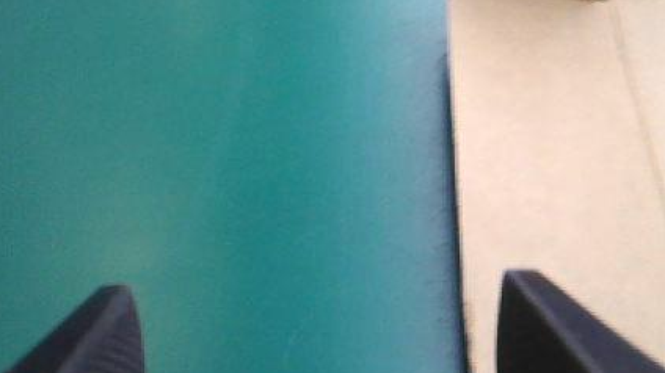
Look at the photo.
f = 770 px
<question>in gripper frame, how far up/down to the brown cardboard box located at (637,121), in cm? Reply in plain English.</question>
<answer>For the arm to point straight at the brown cardboard box located at (637,121), its up/down shift in gripper coordinates is 6.0 cm down.</answer>
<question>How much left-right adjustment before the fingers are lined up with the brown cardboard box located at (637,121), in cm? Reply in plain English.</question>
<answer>Relative to the jaws, the side-to-side position of the brown cardboard box located at (637,121) is 16.2 cm right.</answer>
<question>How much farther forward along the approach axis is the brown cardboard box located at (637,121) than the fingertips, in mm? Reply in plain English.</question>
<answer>The forward offset of the brown cardboard box located at (637,121) from the gripper's fingertips along the gripper's pointing direction is 258 mm.</answer>
